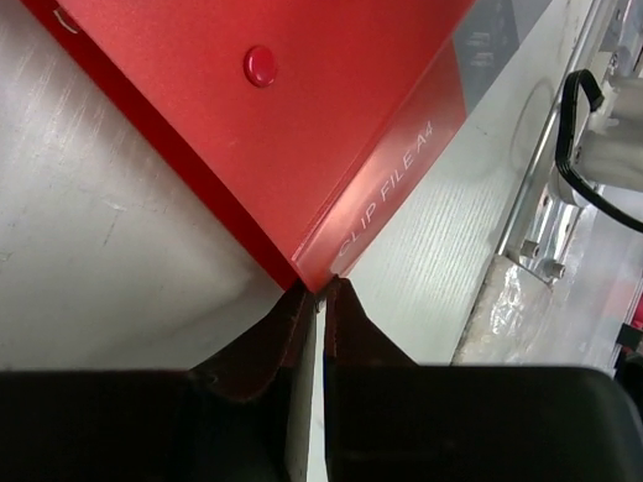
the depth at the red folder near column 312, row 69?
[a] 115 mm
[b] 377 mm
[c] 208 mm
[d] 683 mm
a
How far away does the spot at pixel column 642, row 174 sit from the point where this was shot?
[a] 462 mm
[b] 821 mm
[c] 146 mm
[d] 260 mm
d
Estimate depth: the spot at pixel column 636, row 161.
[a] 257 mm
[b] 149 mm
a
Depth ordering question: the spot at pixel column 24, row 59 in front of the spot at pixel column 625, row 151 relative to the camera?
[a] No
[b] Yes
b
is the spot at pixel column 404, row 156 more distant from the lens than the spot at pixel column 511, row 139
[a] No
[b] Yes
a
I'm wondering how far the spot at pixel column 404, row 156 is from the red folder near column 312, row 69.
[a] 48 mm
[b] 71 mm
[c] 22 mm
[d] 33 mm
a
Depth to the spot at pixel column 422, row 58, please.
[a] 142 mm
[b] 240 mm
a
